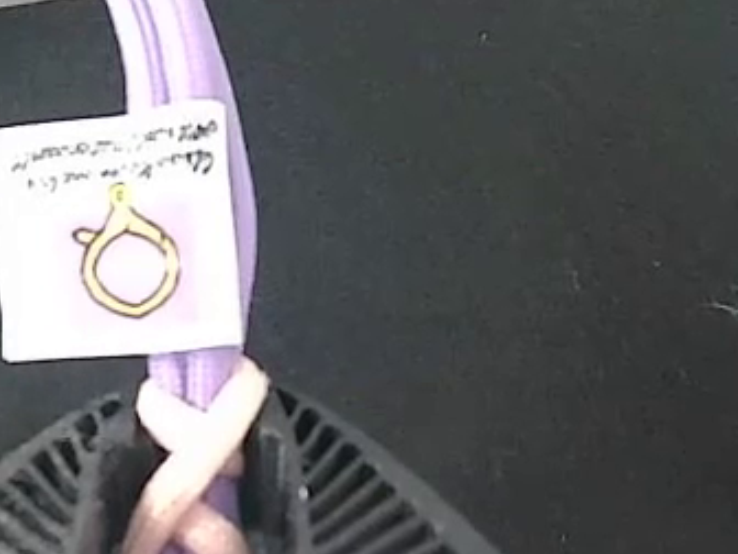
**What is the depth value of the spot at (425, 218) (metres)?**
0.364 metres

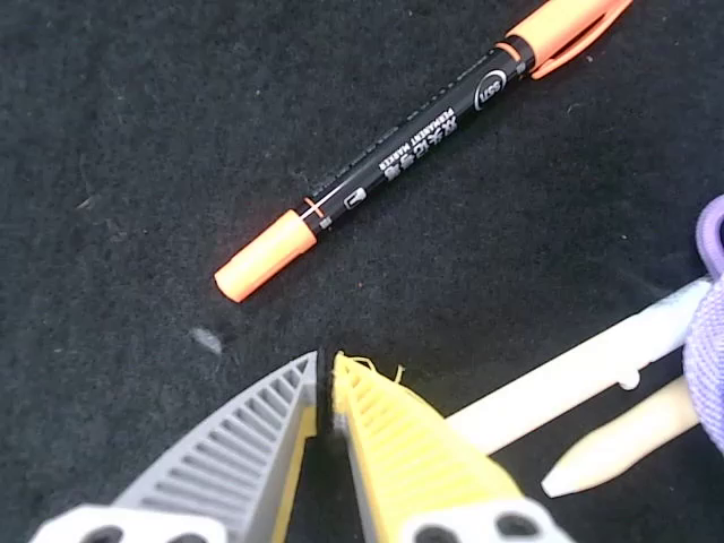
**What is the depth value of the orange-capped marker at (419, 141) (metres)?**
0.135 metres

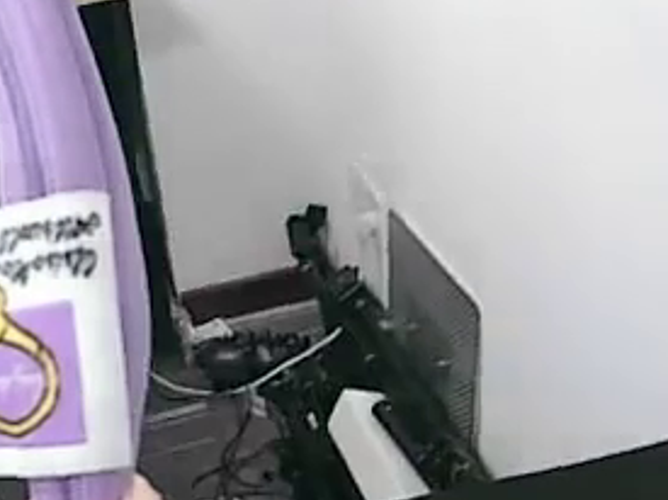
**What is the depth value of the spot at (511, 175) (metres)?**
1.047 metres

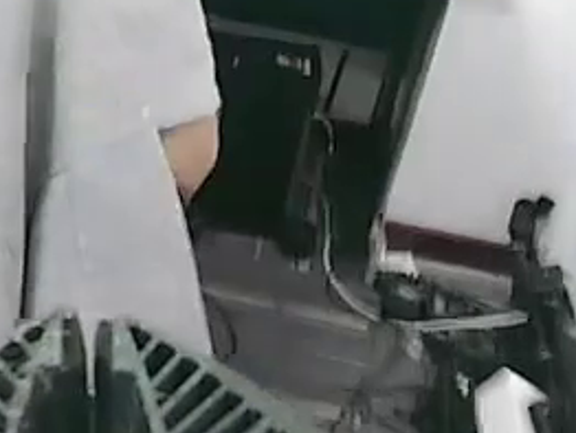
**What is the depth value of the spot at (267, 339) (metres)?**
1.567 metres

